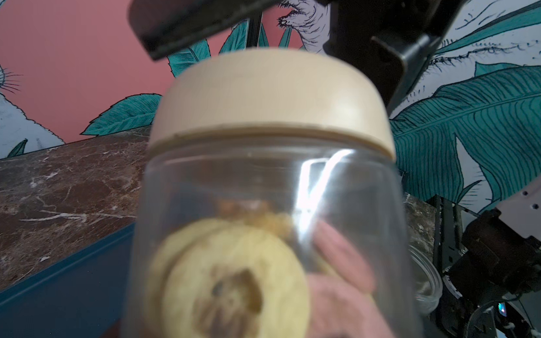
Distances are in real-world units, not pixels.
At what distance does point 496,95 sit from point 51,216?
888mm

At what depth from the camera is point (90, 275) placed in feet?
0.917

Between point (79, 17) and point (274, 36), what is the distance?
542 mm

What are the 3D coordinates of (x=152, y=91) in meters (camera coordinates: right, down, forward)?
(-0.332, -0.204, 0.612)

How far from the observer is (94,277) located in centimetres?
28.0

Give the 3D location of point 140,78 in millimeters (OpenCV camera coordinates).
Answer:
(-342, -223, 573)

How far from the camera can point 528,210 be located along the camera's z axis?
28.7 centimetres

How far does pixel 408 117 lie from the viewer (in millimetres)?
609

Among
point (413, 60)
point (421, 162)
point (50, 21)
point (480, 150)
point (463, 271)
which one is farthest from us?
point (421, 162)

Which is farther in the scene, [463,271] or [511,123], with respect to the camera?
[511,123]

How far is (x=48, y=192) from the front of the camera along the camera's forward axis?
0.365 m

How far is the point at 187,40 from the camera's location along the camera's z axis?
0.053 meters

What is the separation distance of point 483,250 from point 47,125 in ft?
2.687

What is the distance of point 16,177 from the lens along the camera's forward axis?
373mm

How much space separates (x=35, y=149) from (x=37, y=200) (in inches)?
7.45

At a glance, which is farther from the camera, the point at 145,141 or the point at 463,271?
the point at 145,141

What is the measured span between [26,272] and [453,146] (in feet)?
2.781

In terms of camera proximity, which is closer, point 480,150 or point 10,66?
point 10,66

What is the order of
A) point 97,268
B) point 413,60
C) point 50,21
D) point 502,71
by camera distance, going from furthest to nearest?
point 502,71 > point 50,21 > point 97,268 > point 413,60

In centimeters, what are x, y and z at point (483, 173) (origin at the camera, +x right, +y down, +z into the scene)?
(53.6, 0.9, 55.5)

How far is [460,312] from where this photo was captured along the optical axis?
0.348m

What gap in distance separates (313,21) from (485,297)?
72.3cm

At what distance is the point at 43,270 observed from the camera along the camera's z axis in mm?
265
